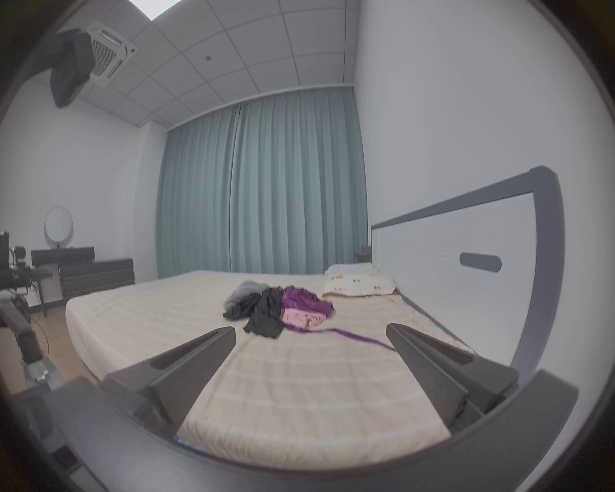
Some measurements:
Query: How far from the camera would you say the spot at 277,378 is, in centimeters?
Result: ~33.9cm
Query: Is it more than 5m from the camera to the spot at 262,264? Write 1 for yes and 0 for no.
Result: 0
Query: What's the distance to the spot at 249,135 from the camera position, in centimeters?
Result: ~196.3cm
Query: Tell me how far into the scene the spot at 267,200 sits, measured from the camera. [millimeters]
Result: ~1959mm
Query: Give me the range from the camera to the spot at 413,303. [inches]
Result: ~26.8in
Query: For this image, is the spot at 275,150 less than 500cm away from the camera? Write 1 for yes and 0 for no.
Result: 1
